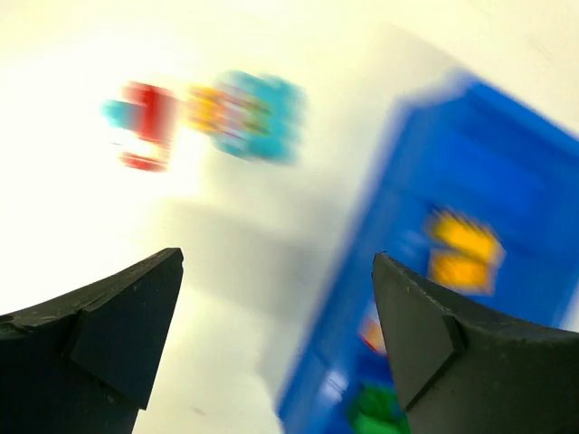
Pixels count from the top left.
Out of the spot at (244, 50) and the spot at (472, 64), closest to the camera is the spot at (244, 50).
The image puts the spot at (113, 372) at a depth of nine centimetres.
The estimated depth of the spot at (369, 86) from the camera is thirty-three centimetres.
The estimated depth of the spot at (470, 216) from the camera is thirty-seven centimetres.
